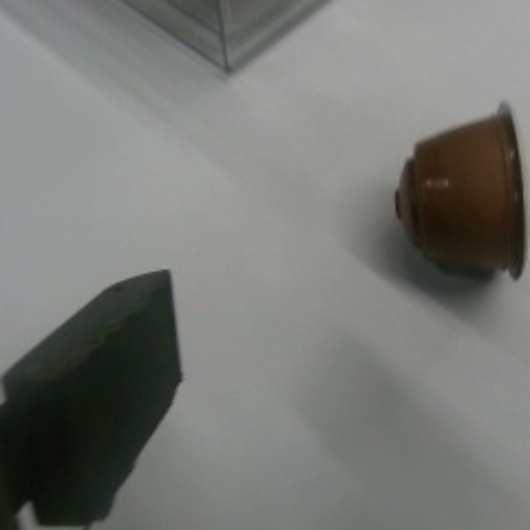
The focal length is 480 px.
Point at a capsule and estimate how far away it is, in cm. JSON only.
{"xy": [467, 197], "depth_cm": 13.5}
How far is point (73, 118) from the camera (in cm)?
17.5
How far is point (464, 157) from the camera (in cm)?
13.6
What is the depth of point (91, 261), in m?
0.15
